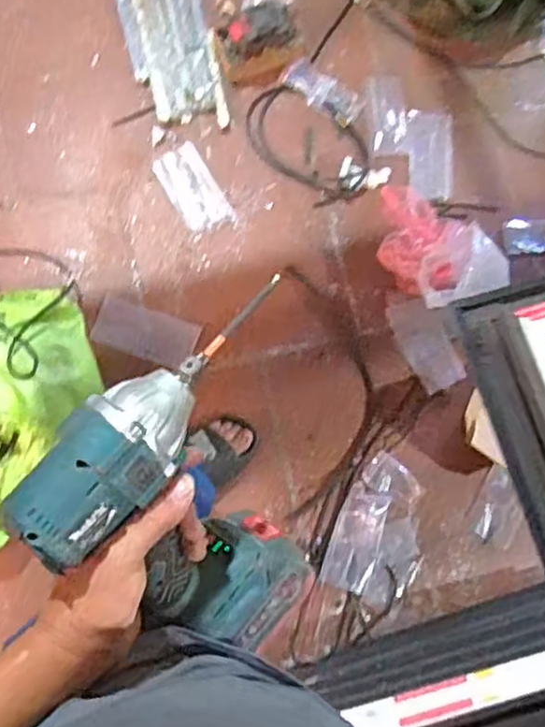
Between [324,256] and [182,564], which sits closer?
[182,564]

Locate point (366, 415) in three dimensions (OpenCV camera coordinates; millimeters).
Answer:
(178, 98, 1314)

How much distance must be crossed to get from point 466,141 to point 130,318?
810 mm

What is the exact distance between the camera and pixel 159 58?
1.418 m

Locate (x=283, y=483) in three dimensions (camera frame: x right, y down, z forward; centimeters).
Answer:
(2.1, 22.3, 130.9)

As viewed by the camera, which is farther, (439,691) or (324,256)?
(324,256)

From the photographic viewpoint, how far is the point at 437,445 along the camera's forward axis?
1324 mm

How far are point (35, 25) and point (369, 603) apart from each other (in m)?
1.347

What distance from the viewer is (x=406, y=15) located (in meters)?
1.461

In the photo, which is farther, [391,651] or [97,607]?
[391,651]

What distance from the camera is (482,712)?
1.059m

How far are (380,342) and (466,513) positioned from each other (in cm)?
35.5

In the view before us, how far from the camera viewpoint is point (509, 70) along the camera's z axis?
1.466 meters

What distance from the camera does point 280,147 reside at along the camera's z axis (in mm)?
1410

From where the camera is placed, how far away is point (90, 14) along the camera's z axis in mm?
1455

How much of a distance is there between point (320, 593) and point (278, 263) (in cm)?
62.2

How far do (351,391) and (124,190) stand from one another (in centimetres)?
59.9

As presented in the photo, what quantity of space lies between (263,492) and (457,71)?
38.05 inches

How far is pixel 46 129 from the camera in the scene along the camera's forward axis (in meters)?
1.410

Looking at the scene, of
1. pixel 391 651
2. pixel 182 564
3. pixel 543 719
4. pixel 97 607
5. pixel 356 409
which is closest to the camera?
pixel 97 607

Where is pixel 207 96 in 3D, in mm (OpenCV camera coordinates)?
(-133, -548, 1414)

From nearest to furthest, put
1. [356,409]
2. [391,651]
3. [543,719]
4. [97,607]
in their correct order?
[97,607] → [543,719] → [391,651] → [356,409]

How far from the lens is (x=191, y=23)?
1.429 meters
